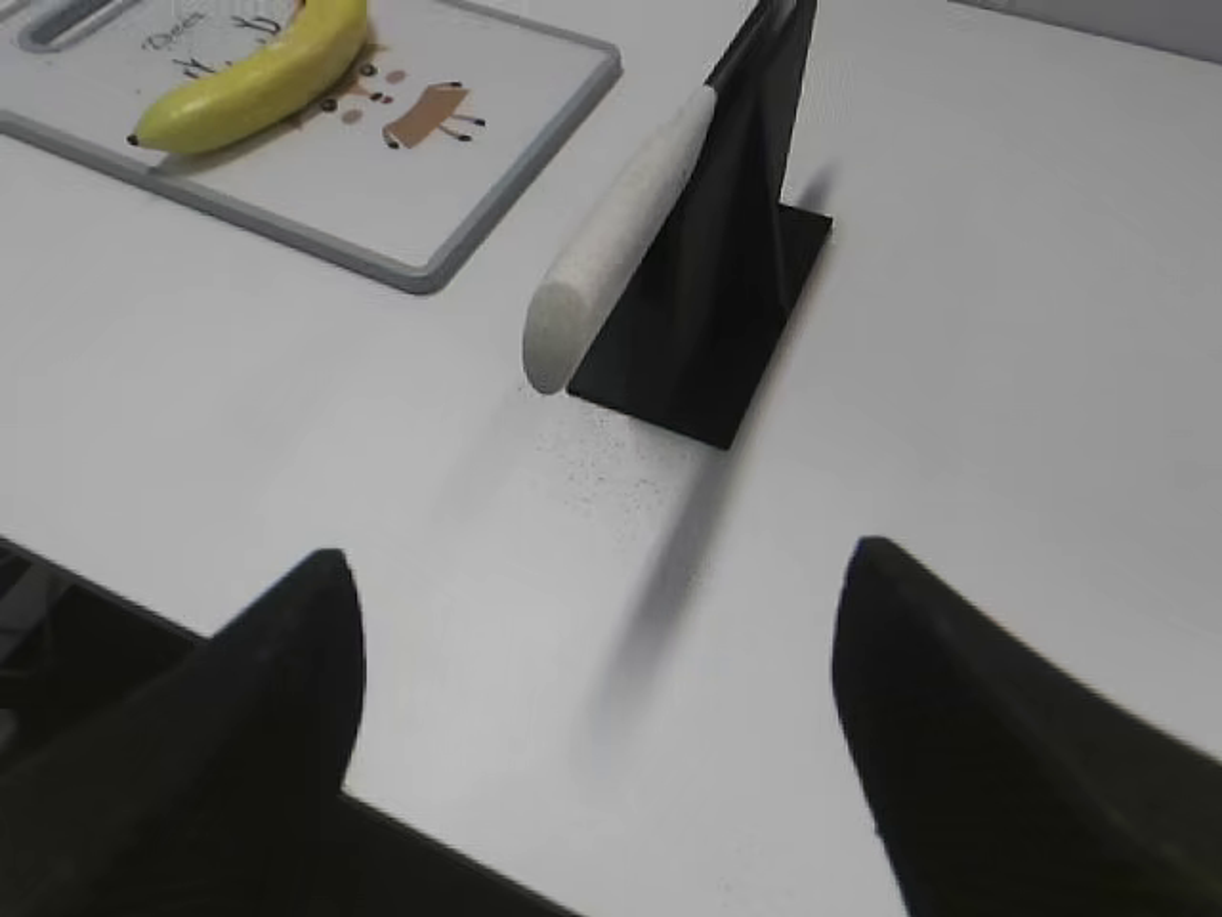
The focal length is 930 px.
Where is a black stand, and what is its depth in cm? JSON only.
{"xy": [680, 354], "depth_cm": 38.4}
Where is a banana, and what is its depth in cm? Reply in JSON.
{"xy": [226, 106], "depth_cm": 48.6}
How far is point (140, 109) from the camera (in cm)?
52.5
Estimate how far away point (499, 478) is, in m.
0.39
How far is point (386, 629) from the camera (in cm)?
34.8
